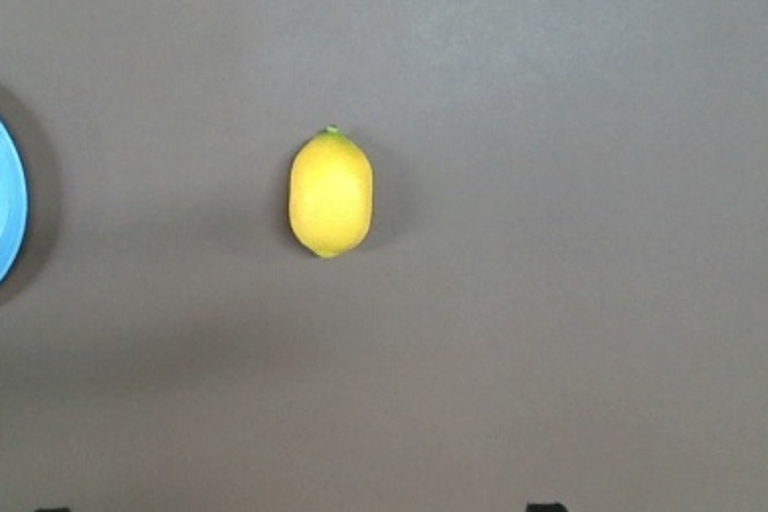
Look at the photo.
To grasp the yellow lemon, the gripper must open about two inches.
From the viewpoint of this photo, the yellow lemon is twenty-one inches away.
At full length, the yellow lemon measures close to four inches.
